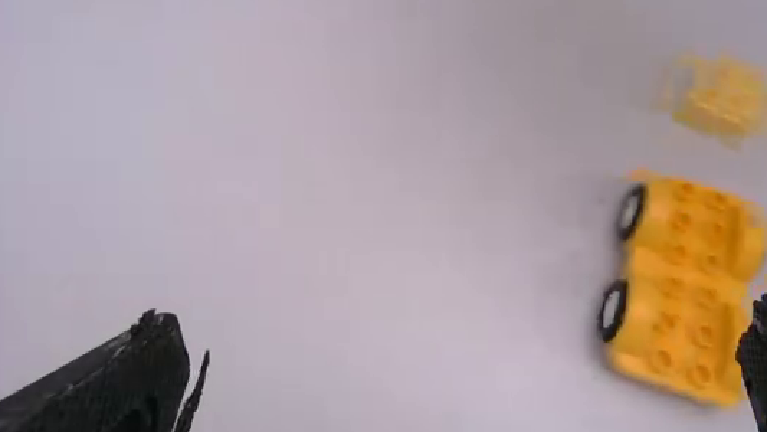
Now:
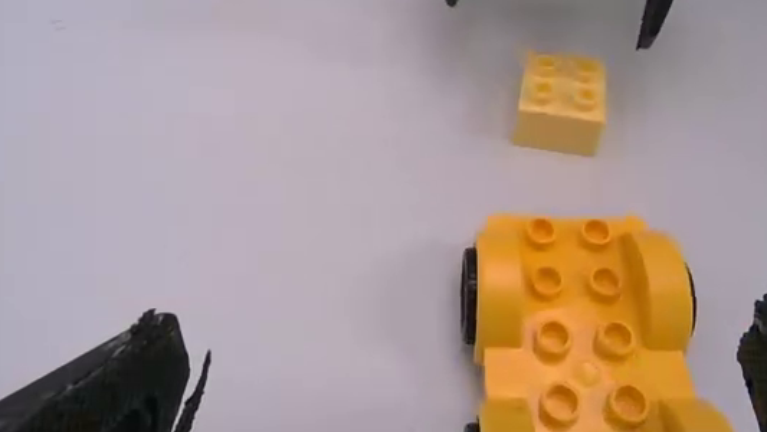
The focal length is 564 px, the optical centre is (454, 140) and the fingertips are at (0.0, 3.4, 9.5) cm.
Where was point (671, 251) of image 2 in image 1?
[762, 227]
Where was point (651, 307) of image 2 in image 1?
[739, 254]
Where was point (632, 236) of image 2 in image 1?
[738, 210]
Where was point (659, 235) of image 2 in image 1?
[758, 215]
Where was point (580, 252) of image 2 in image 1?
[706, 210]
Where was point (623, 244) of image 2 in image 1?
[733, 213]
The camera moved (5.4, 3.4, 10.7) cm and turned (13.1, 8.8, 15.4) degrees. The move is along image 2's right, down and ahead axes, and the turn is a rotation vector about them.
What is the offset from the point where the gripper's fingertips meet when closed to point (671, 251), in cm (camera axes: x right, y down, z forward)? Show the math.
In image 1: (762, 227)
Lens distortion: small
Corrected for the turn = (762, 227) rotated by (-13.1, -8.8, -15.4) degrees = (697, 279)
Parallax in y = 279 - 251 = 28 px
Pixels from centre = 279 - 140 = 139 px
Depth = (focal length * move down - pixels from centre * move ahead) / parallax = (564 * 3.4 - 139 * 10.7) / 28 = (1917.6 - 1487.3) / 28 = 430.3 / 28 = 15.4 cm
Right of the camera = (x - centre x) * depth / focal length = (671 - 454) * 15.4 / 564 = 5.9 cm
Down from the camera = (y - centre y) * depth / focal length = (251 - 140) * 15.4 / 564 = 3.0 cm
From the fingertips = (right, down, depth) - fingertips = (5.9, 3.0, 15.4) - (0.0, 3.4, 9.5) = (5.9, -0.4, 5.9) cm
Is that point where the fingertips would close? no
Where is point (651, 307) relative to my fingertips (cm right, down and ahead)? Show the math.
In image 1: (739, 254)
Lens distortion: small, but the point shifts too little to triangulate reliably
Depth: about 14.4 cm
Right of the camera = (x - centre x) * depth / focal length = (651 - 454) * 14.4 / 564 = 5.0 cm
Down from the camera = (y - centre y) * depth / focal length = (307 - 140) * 14.4 / 564 = 4.3 cm
From the fingertips = (right, down, depth) - fingertips = (5.0, 4.3, 14.4) - (0.0, 3.4, 9.5) = (5.0, 0.9, 4.9) cm
Is that point where the fingertips would close? no
